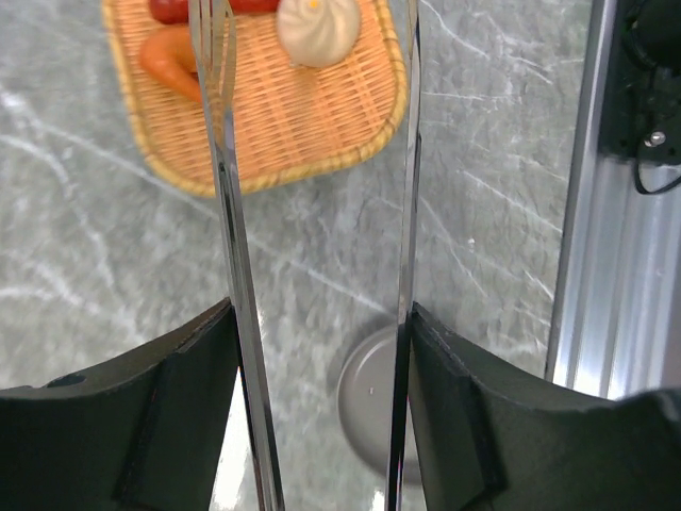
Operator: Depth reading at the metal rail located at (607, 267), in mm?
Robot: 332 mm.
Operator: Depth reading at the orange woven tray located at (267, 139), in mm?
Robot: 304 mm.
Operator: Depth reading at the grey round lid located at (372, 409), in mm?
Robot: 314 mm.
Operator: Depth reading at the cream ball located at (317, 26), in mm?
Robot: 279 mm.
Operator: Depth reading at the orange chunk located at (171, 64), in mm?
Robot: 284 mm.
